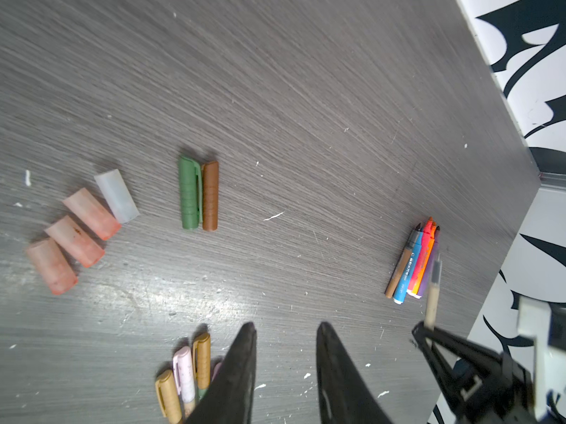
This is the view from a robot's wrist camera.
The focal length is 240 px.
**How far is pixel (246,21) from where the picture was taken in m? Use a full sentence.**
The depth of pixel (246,21) is 0.193 m.

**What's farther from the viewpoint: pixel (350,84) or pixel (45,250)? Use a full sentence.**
From the camera's viewpoint, the farther of pixel (350,84) and pixel (45,250) is pixel (350,84).

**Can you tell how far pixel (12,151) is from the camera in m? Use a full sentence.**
Seen from the camera, pixel (12,151) lies at a depth of 0.150 m.

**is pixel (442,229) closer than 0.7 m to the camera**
Yes.

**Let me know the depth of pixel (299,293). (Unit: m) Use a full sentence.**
Pixel (299,293) has a depth from the camera of 0.300 m.

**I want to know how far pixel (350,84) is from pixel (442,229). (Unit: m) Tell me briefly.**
Straight-line distance, pixel (350,84) to pixel (442,229): 0.314 m.

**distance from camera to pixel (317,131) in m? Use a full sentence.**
Looking through the camera, pixel (317,131) is about 0.253 m away.

